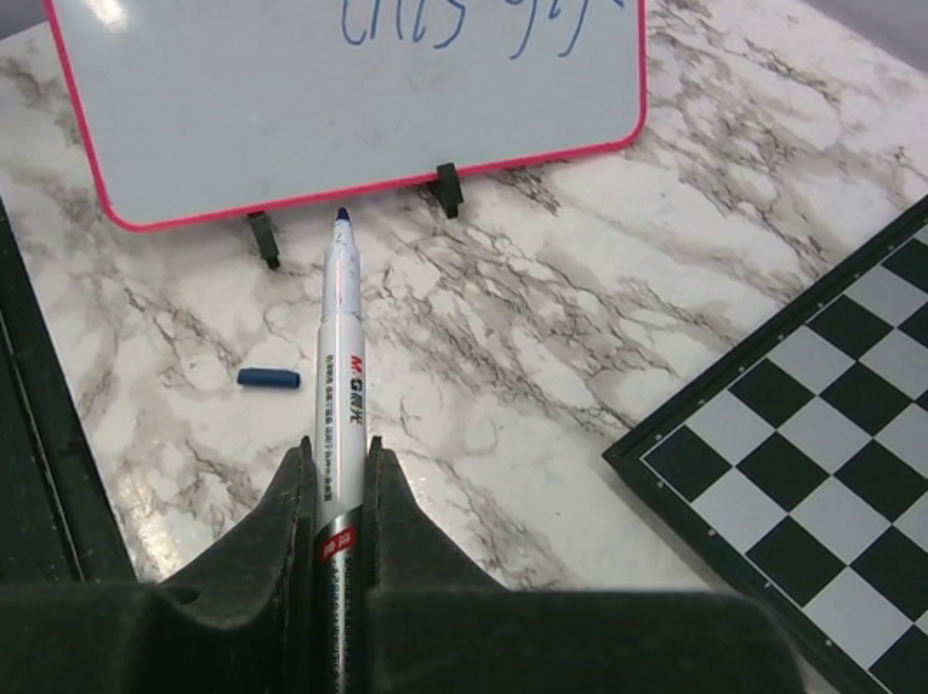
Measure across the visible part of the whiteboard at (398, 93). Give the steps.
Actual span: about 42.3 cm
Endpoints: (72, 93), (643, 93)
Span in the image = 643 - 72 = 571 px
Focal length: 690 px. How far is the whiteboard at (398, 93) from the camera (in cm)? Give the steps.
Distance from the camera = focal length * actual span / span in the image = 690 * 42.3 / 571 = 51.1 cm
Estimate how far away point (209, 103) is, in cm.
47.9
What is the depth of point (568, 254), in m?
0.494
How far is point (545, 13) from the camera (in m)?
0.500
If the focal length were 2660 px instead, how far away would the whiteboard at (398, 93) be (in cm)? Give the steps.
Distance from the camera = focal length * actual span / span in the image = 2660 * 42.3 / 571 = 197.1 cm
